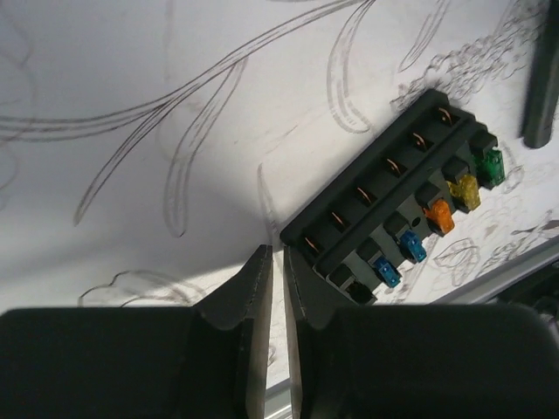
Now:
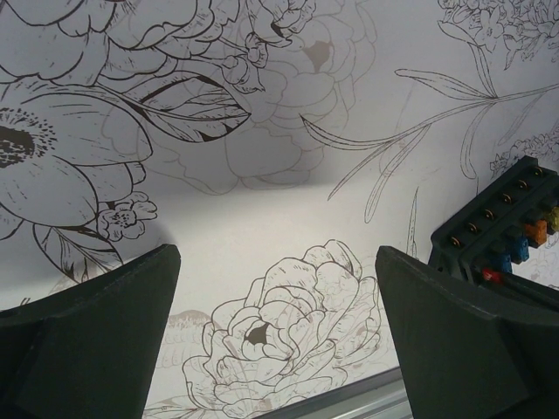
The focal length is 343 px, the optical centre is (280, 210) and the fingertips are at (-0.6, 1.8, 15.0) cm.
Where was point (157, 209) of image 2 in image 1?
out of view
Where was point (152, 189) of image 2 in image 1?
out of view
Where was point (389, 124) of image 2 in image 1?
[149, 75]
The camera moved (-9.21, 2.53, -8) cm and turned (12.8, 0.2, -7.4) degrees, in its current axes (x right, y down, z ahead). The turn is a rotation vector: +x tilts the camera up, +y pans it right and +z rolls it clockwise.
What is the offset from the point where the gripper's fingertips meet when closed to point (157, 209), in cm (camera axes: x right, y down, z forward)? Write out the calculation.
Same point in image 1: out of view, so can't triangulate
Estimated depth ≈ 14.9 cm
Right of the camera = (x − centre x) × depth ÷ focal length = (157 − 280) × 14.9 ÷ 343 = -5.3 cm
Down from the camera = (y − centre y) × depth ÷ focal length = (209 − 210) × 14.9 ÷ 343 = 0.0 cm
Offset = (right, down, depth) − fingertips = (-5.3, 0.0, 14.9) − (-0.6, 1.8, 15.0) = (-4.7, -1.8, -0.1) cm
Between the fingers? maybe
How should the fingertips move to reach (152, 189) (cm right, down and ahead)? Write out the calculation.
Same point in image 1: out of view, so can't triangulate
Estimated depth ≈ 14.5 cm
Right of the camera = (x − centre x) × depth ÷ focal length = (152 − 280) × 14.5 ÷ 343 = -5.4 cm
Down from the camera = (y − centre y) × depth ÷ focal length = (189 − 210) × 14.5 ÷ 343 = -0.9 cm
Offset = (right, down, depth) − fingertips = (-5.4, -0.9, 14.5) − (-0.6, 1.8, 15.0) = (-4.8, -2.7, -0.5) cm
Between the fingers? no
